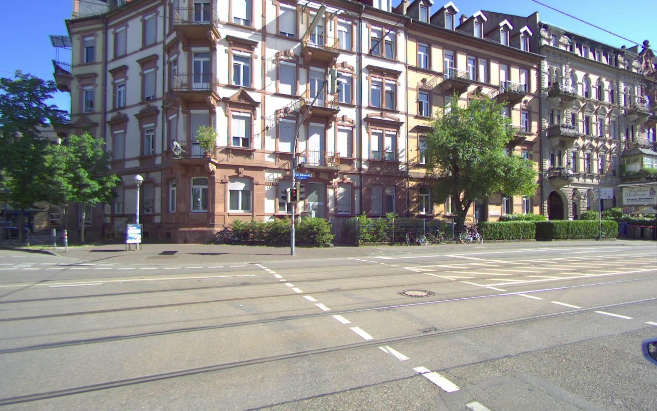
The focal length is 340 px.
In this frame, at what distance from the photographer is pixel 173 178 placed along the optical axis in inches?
794

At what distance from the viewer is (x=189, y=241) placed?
19344 mm

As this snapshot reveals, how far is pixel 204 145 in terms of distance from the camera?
61.6 feet

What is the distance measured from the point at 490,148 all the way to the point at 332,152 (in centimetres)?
1014

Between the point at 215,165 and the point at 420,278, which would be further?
the point at 215,165

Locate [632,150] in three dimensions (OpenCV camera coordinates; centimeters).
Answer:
(3115, -570, 3484)

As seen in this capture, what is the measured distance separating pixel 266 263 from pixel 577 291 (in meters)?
8.96

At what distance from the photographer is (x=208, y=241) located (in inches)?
757

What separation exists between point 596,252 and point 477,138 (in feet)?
30.5

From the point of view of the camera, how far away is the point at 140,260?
1308cm

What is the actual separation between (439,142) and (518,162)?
4945 mm

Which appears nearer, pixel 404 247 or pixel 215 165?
pixel 404 247

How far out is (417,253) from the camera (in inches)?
597

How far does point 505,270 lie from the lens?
32.3ft

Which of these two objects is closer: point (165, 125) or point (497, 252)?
point (497, 252)

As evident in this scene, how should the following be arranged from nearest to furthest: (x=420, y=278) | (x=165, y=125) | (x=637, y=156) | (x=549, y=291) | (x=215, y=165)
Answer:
1. (x=549, y=291)
2. (x=420, y=278)
3. (x=215, y=165)
4. (x=165, y=125)
5. (x=637, y=156)

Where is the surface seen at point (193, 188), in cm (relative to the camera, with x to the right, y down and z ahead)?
(-824, -113, 2024)

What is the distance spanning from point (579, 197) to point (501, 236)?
17910mm

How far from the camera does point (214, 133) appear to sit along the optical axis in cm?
1923

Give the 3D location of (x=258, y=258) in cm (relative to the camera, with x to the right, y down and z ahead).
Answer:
(-300, 200, 1386)

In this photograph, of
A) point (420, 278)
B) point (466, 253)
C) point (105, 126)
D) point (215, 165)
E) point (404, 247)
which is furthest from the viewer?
point (105, 126)

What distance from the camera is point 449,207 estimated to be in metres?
27.2

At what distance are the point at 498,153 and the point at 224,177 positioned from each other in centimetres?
1597
